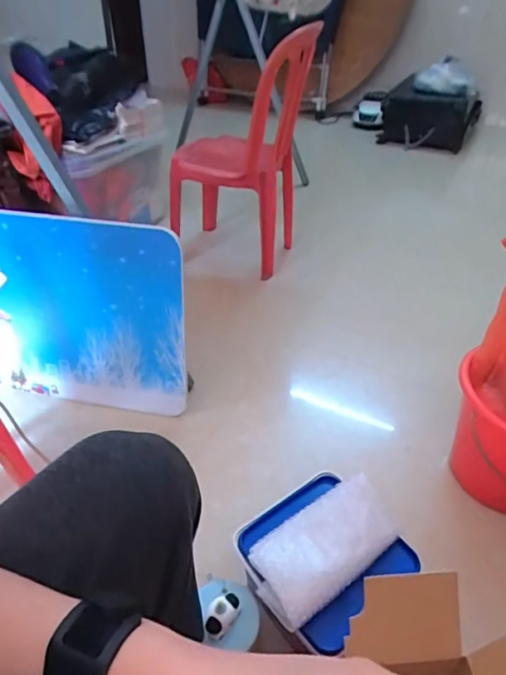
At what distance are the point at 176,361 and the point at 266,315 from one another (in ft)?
1.227

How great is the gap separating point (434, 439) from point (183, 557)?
687 mm

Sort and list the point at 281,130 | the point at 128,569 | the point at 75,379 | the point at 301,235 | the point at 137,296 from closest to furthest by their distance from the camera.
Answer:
the point at 128,569 < the point at 137,296 < the point at 75,379 < the point at 281,130 < the point at 301,235

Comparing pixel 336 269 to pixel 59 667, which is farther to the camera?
pixel 336 269

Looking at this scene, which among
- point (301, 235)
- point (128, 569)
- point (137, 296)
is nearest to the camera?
point (128, 569)

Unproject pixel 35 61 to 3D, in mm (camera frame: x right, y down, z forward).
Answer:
(-436, -552, 954)

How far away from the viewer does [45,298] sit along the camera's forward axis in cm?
87.9

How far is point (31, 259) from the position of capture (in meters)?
0.835

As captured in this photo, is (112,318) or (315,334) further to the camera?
(315,334)

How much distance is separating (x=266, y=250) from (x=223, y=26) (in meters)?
1.303

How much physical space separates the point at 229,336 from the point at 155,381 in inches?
11.00

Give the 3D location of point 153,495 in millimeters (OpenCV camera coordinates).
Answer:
(-74, 117, 354)

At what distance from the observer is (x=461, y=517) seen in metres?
0.801

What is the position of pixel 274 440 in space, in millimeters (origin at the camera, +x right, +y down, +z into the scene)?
(42, 198, 915)

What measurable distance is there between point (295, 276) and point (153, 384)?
58.7cm

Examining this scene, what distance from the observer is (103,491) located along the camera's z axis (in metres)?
0.340

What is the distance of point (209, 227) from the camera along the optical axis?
5.455 ft

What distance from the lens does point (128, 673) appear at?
0.729 feet

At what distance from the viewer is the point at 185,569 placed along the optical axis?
34.4cm

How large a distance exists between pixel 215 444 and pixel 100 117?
0.836 meters

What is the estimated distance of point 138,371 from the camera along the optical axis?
36.15 inches

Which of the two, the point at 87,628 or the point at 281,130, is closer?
the point at 87,628

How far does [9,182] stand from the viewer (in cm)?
107.9
